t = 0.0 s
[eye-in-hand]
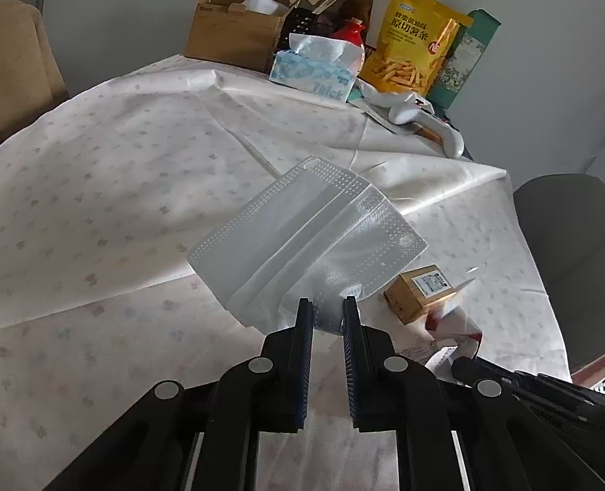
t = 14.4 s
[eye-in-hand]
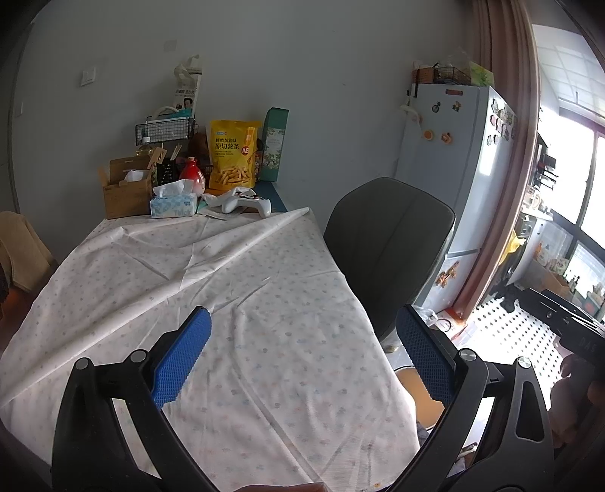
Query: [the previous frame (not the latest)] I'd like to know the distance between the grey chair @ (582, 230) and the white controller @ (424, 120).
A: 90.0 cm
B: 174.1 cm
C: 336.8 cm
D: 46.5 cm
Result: D
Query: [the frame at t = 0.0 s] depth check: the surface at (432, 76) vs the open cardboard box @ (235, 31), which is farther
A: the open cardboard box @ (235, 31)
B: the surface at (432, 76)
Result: B
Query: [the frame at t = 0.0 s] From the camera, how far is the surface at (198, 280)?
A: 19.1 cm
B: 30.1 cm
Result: A
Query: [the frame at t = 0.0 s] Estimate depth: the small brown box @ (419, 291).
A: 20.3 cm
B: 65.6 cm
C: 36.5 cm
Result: A
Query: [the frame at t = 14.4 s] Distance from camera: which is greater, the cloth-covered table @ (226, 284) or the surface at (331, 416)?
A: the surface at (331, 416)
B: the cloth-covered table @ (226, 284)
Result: B
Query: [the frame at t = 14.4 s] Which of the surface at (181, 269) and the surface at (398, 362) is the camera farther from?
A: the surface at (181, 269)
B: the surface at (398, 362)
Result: B
